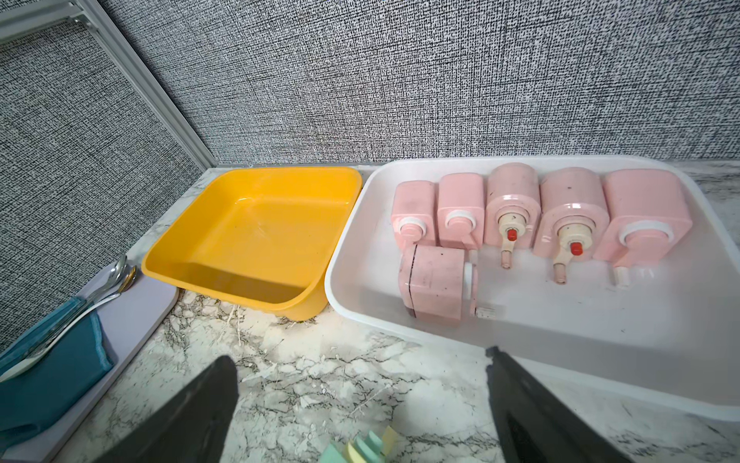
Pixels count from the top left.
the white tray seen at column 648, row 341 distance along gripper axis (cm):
11.1
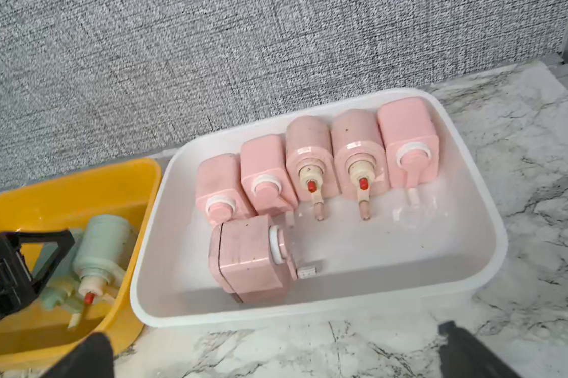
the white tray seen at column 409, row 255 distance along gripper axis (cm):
21.5
